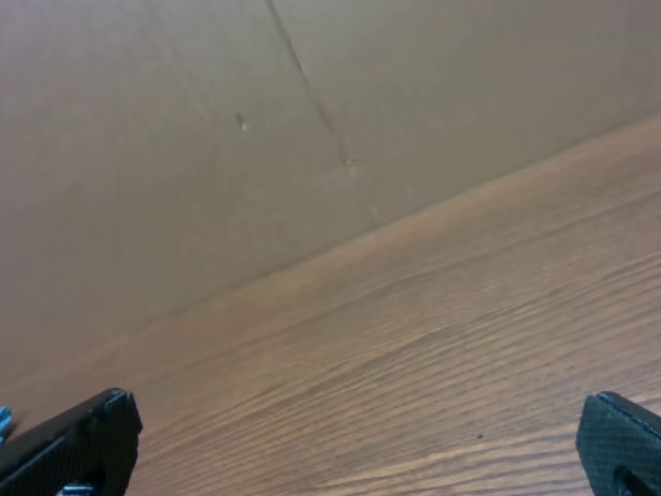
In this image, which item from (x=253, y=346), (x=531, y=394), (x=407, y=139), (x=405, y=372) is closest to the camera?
(x=531, y=394)

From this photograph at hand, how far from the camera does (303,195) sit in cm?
64.8

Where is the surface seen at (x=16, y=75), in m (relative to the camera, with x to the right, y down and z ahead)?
(-0.401, -0.222, 0.624)

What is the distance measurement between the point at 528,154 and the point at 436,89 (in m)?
0.143

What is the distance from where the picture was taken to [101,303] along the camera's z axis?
77.2 centimetres

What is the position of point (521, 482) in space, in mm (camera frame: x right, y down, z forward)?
(107, 131, 260)

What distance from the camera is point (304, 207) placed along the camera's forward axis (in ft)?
2.148

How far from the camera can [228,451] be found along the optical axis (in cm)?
41.0

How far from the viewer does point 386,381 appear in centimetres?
38.5

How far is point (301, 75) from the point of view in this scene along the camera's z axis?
57.9 centimetres

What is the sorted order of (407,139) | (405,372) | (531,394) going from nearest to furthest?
(531,394)
(405,372)
(407,139)

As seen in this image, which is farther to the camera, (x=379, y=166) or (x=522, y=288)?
(x=379, y=166)

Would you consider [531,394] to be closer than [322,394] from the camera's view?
Yes

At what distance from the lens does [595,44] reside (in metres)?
0.520

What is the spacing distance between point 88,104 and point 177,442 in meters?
0.442

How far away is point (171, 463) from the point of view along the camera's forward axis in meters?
0.437

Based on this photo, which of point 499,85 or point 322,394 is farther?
point 499,85

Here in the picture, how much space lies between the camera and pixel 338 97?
0.585 m

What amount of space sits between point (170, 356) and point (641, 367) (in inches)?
21.10

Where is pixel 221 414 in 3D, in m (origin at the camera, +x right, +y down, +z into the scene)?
(-0.103, 0.159, 0.462)

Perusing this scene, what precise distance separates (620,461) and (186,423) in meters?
0.466

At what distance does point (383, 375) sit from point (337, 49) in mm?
382

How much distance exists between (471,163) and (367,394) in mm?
348
